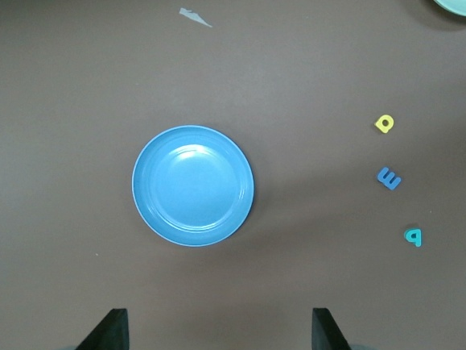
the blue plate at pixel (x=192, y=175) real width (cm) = 19.8
